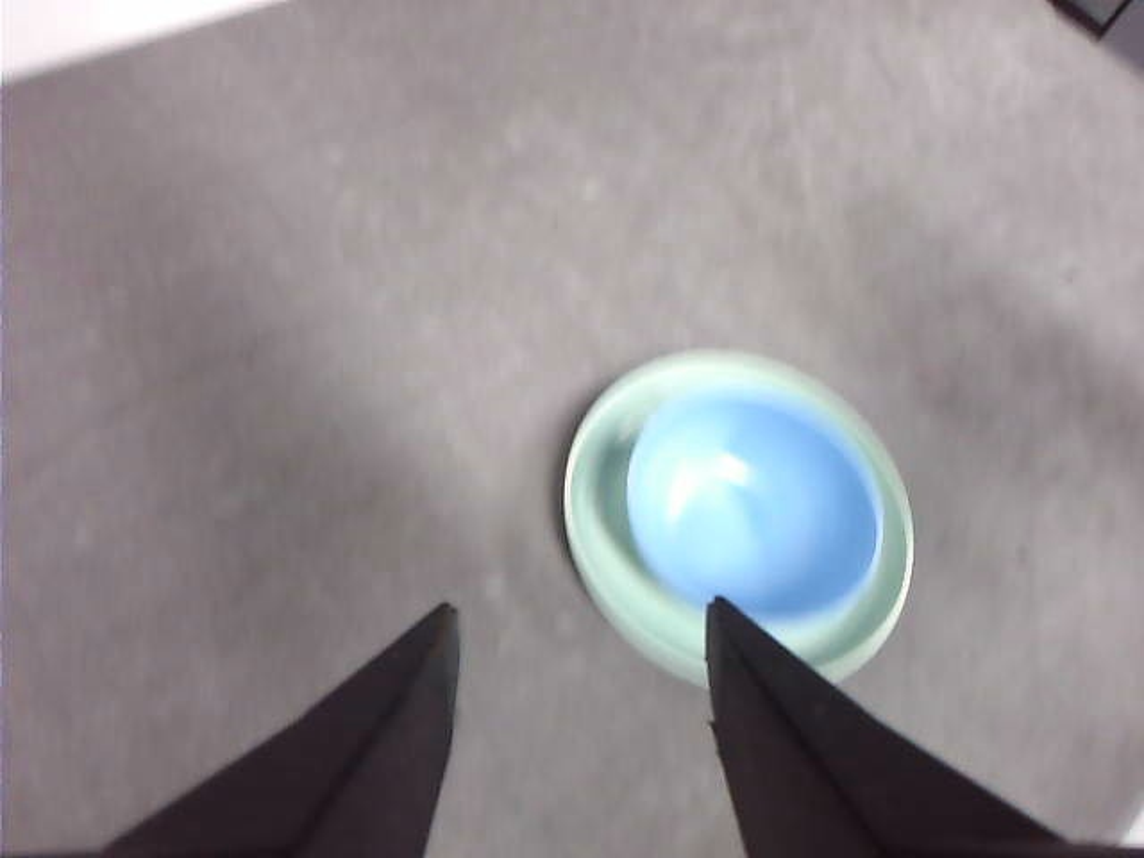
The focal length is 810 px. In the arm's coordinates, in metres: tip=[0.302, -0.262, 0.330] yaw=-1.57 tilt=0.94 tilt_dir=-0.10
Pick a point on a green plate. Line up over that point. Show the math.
Green plate: pixel (662, 624)
Spot straight below the gripper: (505, 853)
Gap right in the picture ≈ 0.078 m
Gap up in the picture ≈ 0.109 m
Picture right, in the arm's axes = (cos(yaw), sin(yaw)) = (cos(-1.57), sin(-1.57)) = (0.001, -1.000)
Picture up, in the arm's axes = (-sin(yaw), cos(yaw)) = (1.000, 0.001)
Move = gap right × picture right + gap up × picture up = 0.078 × (0.001, -1.000) + 0.109 × (1.000, 0.001) = (0.109, -0.078) m
Target = tip + move = (0.302, -0.262) + (0.109, -0.078) = (0.411, -0.340) m
Length of the move = √(0.109² + (-0.078)²) = 0.134 m
Already lined up (within 0.02 m)? 0.134 ≥ 0.02, so no
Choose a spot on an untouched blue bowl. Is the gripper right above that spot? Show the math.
Untouched blue bowl: pixel (753, 499)
Spot straight below the gripper: (505, 853)
Gap right in the picture ≈ 0.136 m
Gap up in the picture ≈ 0.186 m
Picture right, in the arm's axes = (cos(yaw), sin(yaw)) = (cos(-1.57), sin(-1.57)) = (0.001, -1.000)
Picture up, in the arm's axes = (-sin(yaw), cos(yaw)) = (1.000, 0.001)
Move = gap right × picture right + gap up × picture up = 0.136 × (0.001, -1.000) + 0.186 × (1.000, 0.001) = (0.186, -0.136) m
Target = tip + move = (0.302, -0.262) + (0.186, -0.136) = (0.488, -0.398) m
Length of the move = √(0.186² + (-0.136)²) = 0.230 m
Lined up (within 0.02 m)? 0.230 ≥ 0.02, so no
